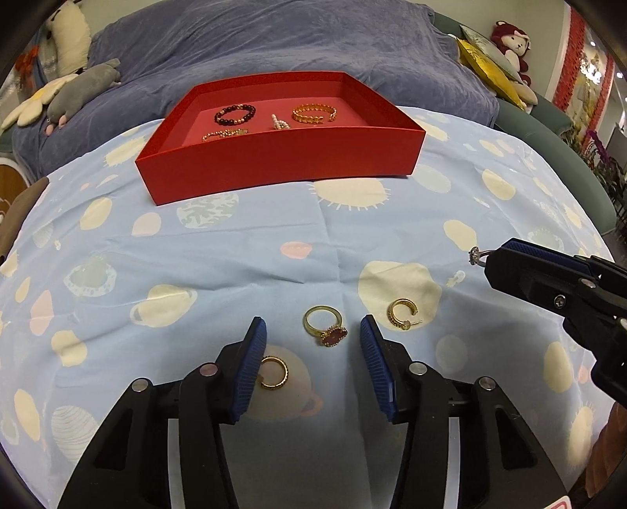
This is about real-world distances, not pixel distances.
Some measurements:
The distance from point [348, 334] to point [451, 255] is 101 millimetres.
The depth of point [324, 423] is 97 millimetres.
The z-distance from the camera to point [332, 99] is 325 millimetres.
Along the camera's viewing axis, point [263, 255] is 144 millimetres out.
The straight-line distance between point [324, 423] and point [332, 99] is 408 millimetres.
